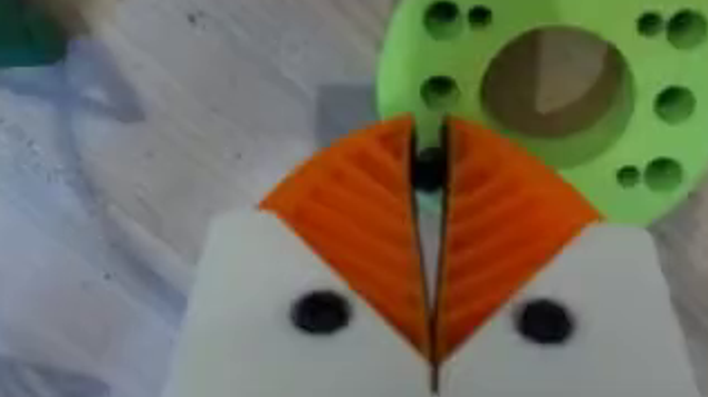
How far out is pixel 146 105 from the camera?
230 millimetres

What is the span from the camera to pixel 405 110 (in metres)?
0.19

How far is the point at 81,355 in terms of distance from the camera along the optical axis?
0.27m

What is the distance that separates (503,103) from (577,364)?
0.322ft

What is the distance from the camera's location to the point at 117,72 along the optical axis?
0.23 meters

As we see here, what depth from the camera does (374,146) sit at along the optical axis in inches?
7.02

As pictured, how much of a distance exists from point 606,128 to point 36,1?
152mm

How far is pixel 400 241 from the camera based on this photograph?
16.0cm

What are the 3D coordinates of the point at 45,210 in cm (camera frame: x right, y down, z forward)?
(-9.0, 0.3, 24.9)

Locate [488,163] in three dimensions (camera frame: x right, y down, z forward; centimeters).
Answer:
(2.9, -0.8, 17.6)

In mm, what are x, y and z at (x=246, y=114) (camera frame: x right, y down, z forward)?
(-29, -23, 227)

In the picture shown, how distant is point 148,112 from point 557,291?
132mm

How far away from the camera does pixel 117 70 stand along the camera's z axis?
0.23m

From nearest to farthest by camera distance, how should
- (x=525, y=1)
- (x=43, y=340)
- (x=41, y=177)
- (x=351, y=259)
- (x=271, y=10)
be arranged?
(x=351, y=259) → (x=525, y=1) → (x=271, y=10) → (x=41, y=177) → (x=43, y=340)

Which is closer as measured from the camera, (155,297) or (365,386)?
(365,386)

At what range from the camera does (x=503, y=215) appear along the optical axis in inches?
6.52

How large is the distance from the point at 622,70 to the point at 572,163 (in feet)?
0.09

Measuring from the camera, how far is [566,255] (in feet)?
0.51

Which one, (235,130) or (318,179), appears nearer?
(318,179)

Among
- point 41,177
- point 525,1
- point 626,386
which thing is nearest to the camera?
point 626,386

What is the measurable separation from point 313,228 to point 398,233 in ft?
0.06

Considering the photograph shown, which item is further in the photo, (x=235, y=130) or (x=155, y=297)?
(x=155, y=297)
